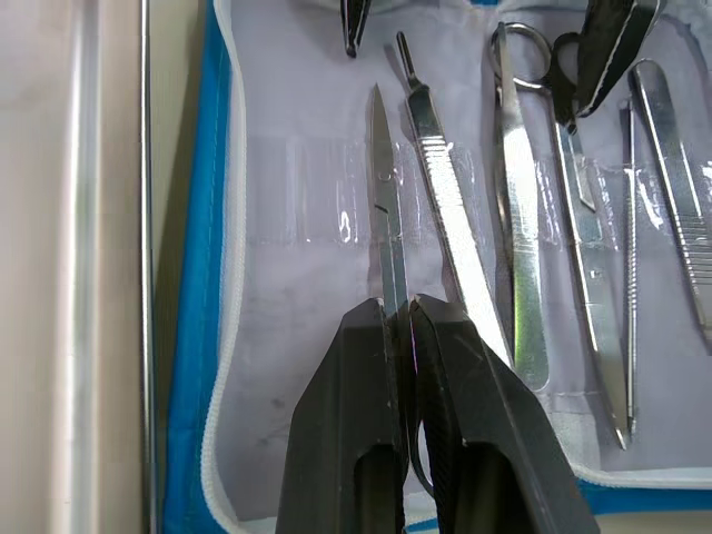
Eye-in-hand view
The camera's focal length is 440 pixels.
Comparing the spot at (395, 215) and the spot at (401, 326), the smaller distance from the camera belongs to the spot at (401, 326).
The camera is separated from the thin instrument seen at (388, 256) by 12.2 centimetres.
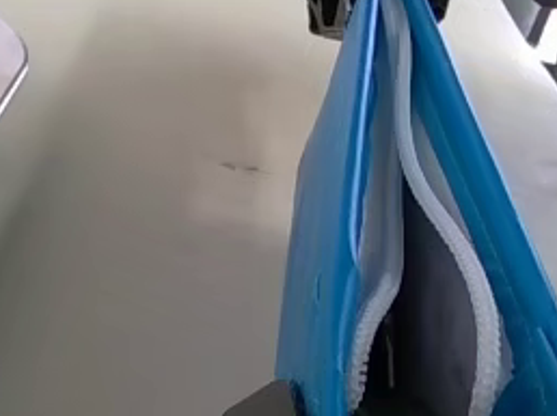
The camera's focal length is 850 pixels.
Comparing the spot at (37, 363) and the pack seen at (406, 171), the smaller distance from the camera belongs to the pack seen at (406, 171).
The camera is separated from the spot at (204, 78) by 33.8 centimetres.
